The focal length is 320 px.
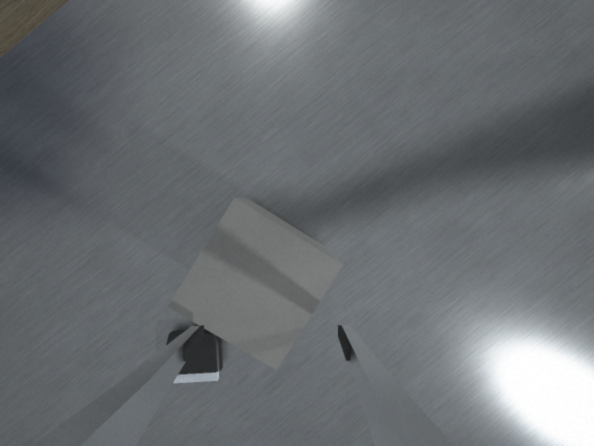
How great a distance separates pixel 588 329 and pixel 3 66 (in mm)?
422

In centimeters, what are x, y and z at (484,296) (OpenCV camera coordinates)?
(12.9, 5.1, 22.0)

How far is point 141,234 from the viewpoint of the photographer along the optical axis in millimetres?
207

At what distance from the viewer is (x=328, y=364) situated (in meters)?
0.218

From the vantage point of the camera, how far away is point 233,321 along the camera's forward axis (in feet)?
0.499

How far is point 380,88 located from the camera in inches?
8.18

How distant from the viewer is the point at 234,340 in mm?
153

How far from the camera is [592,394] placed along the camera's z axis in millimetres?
229

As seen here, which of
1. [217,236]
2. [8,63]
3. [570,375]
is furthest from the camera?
[570,375]

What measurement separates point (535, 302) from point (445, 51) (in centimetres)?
18.1

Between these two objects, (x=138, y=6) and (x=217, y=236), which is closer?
(x=217, y=236)

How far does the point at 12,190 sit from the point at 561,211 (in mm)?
360

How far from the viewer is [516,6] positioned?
8.20 inches

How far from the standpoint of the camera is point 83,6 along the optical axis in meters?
0.196

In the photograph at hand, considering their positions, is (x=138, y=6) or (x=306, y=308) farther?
(x=138, y=6)

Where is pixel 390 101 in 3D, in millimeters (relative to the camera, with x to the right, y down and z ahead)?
(61, -79, 209)

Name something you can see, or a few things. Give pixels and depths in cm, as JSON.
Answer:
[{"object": "plug", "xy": [201, 359], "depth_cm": 20.4}]

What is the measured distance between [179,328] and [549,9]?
12.60 inches
